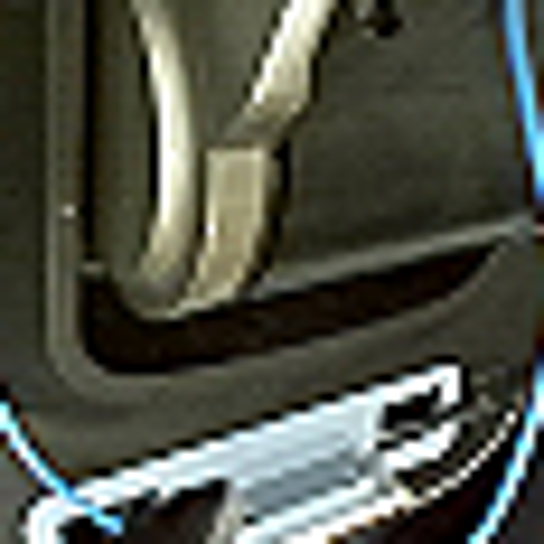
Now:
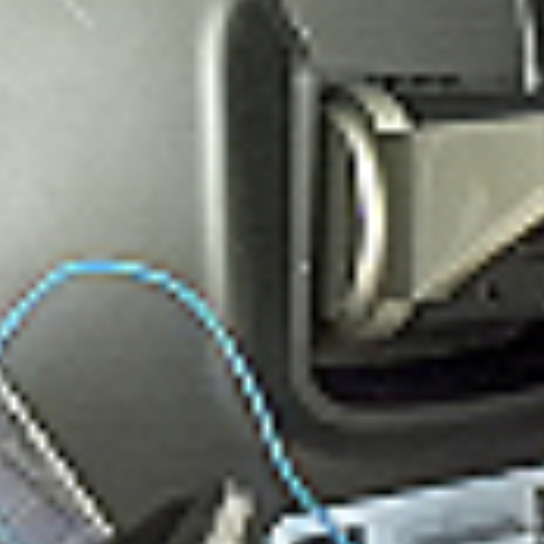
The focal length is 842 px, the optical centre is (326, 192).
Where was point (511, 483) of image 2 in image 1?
[349, 408]
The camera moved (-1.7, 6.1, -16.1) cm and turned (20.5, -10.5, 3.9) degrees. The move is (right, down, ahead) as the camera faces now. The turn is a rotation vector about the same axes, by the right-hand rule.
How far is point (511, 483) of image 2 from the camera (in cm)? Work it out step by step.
Match in image 1: (349, 408)
Lens distortion: small
With the camera's turn undone = (349, 408) rotated by (-20.5, 10.5, -3.9) degrees = (556, 783)
Shift in y = 783 − 483 = 300 px
Pixels from centre = 783 − 192 = 591 px
Depth = (focal length × move down − pixels from centre × move ahead) ÷ shift = (842 × 6.1 − 591 × (-16.1)) ÷ 300 = (5136.2 − (-9515.1)) ÷ 300 = 14651.3 ÷ 300 = 48.8 cm
